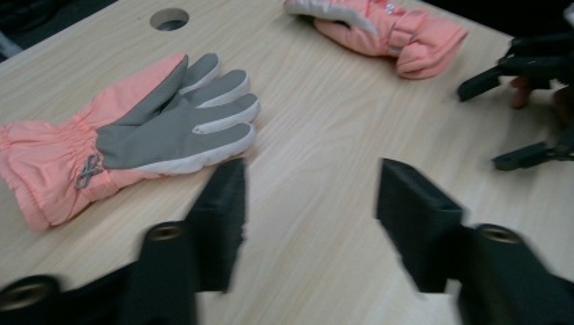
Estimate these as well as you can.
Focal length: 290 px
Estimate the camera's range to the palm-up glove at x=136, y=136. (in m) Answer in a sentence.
Along the camera's viewing axis, the palm-up glove at x=136, y=136 is 0.237 m out.
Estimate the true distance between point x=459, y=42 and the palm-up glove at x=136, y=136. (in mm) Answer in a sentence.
As the crow flies, point x=459, y=42 to the palm-up glove at x=136, y=136 is 336 mm.
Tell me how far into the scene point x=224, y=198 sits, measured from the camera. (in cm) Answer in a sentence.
Point x=224, y=198 is at a depth of 7.7 cm.
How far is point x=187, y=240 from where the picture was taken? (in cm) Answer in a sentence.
From where the picture was taken, point x=187, y=240 is about 6.6 cm away.
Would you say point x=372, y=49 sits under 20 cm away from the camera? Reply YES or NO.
NO
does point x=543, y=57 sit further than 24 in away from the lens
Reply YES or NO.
NO
